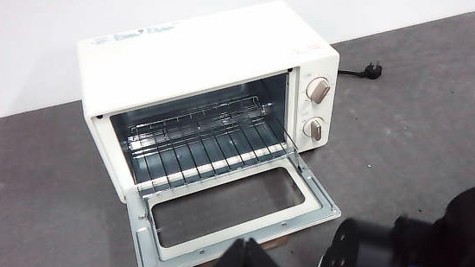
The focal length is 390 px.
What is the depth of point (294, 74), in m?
0.560
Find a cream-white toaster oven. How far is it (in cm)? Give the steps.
Pixel: (208, 60)
Opposite edges: (105, 164), (336, 86)
Apparent size = sqrt((336 - 105)^2 + (164 - 86)^2) = 244 px
Physical size: about 35.7 cm
Distance from the camera = focal length * physical size / apparent size = 390 * 35.7 / 244 = 57.1 cm
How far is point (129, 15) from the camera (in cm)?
78.6
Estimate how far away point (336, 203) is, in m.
0.630
